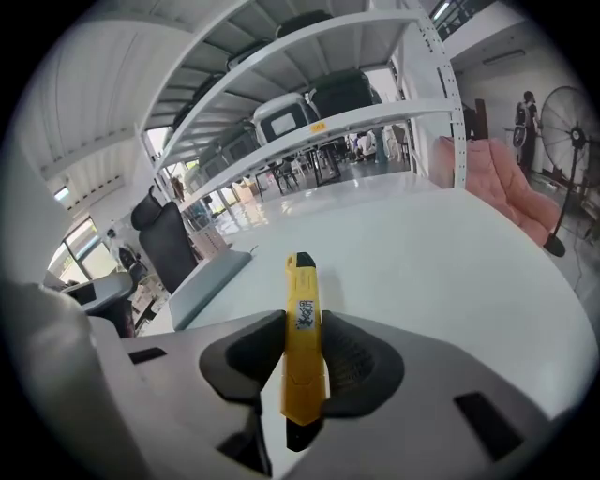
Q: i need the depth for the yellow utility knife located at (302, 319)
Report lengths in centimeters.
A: The camera is 10.3 cm from the yellow utility knife located at (302, 319).
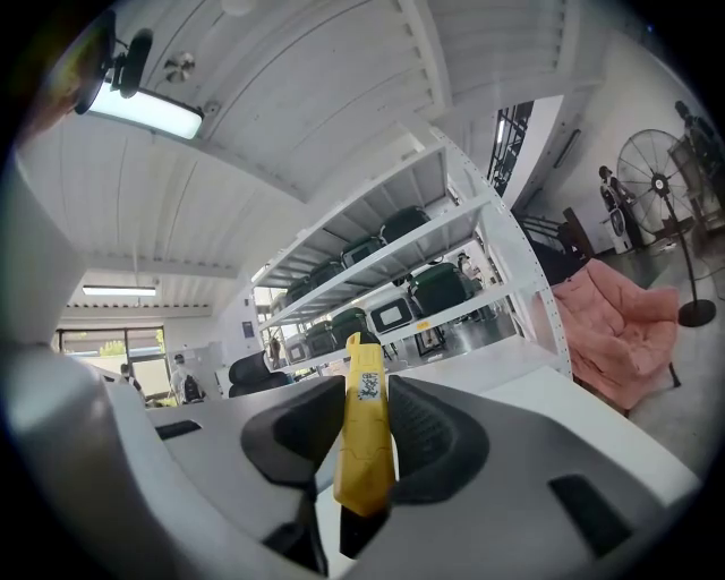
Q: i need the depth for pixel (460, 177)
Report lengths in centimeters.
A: The camera is 111.0 cm from pixel (460, 177).
